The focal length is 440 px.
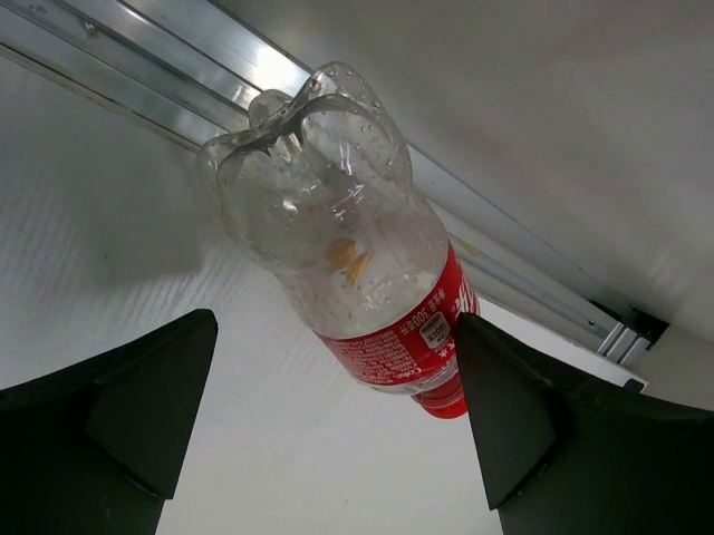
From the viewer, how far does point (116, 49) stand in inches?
5.16

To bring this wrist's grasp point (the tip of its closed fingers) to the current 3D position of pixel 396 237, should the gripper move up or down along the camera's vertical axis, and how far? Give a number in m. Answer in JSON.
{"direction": "up", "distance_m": 0.027}

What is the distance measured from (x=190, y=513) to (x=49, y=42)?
0.686 ft

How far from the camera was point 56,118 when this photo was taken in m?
0.13

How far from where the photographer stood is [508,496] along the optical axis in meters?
0.10

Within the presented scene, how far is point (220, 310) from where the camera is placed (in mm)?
177

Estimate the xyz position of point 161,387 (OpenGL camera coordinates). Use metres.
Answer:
(-0.048, -0.030, -0.111)

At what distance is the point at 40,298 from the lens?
147 millimetres

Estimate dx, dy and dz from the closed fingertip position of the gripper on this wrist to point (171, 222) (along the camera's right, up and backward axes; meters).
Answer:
(-0.058, 0.034, -0.005)

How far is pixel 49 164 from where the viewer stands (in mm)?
132

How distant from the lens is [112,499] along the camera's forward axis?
0.292 ft

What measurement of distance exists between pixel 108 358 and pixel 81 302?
0.217ft

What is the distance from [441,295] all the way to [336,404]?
111mm

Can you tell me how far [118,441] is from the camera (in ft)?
0.30

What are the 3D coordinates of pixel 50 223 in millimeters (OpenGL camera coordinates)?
(-95, 15, -139)

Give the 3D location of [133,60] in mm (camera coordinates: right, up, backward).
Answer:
(-67, 65, -134)

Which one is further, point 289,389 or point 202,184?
point 289,389

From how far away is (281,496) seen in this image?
0.791 feet

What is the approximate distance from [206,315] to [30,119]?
7.7 cm

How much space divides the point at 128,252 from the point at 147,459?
0.252ft

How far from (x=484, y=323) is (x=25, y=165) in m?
0.14

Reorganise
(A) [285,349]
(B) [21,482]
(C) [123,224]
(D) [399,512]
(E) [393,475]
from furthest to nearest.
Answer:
(D) [399,512] > (E) [393,475] > (A) [285,349] > (C) [123,224] > (B) [21,482]

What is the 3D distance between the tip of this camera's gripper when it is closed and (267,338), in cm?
5.5

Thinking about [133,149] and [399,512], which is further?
[399,512]

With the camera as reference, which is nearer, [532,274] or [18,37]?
[18,37]

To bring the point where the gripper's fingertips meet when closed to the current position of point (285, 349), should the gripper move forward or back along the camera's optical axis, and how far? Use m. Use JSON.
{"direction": "forward", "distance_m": 0.050}

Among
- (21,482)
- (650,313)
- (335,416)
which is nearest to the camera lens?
(21,482)
